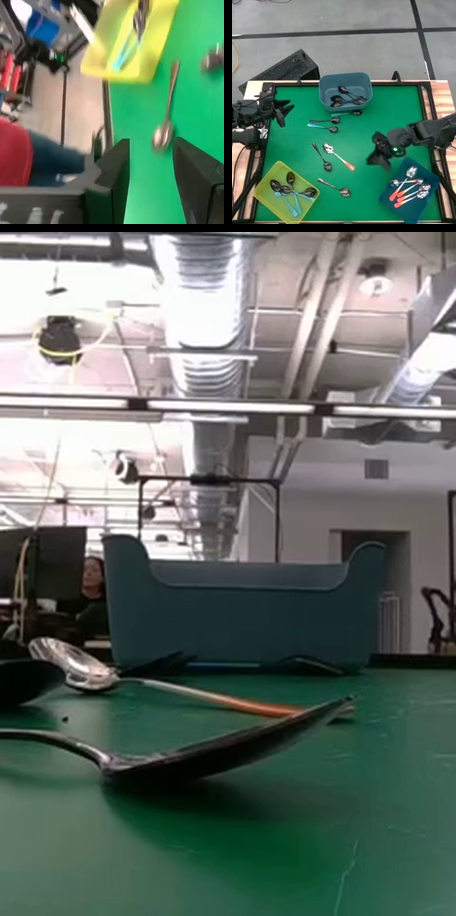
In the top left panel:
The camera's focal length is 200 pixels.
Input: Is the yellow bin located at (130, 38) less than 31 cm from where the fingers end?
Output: No
